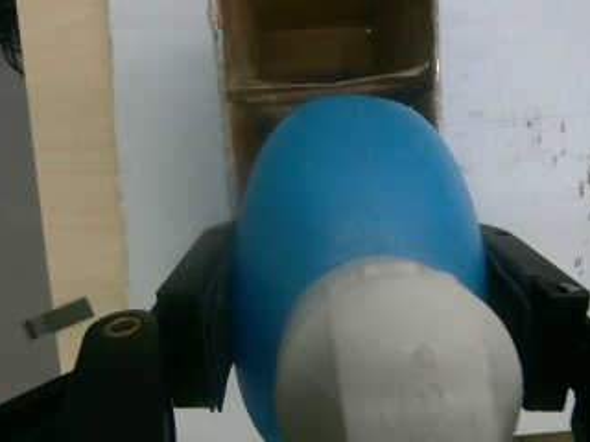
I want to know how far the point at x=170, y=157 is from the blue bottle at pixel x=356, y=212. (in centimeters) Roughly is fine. ~32 centimeters
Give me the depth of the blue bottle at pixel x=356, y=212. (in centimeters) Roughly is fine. ~8 centimeters
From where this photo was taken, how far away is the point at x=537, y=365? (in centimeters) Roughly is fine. ~7 centimeters
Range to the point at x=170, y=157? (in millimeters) ~368 millimeters
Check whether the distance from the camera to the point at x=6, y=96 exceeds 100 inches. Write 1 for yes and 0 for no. 0
